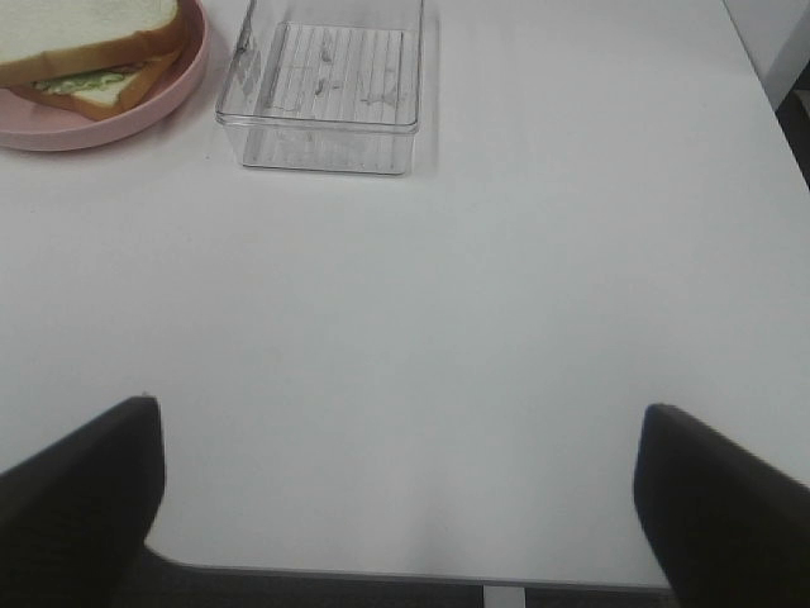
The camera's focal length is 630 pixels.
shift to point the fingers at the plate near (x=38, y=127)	Left by 25.3 cm, up by 1.2 cm
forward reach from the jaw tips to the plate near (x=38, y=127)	36.8 cm
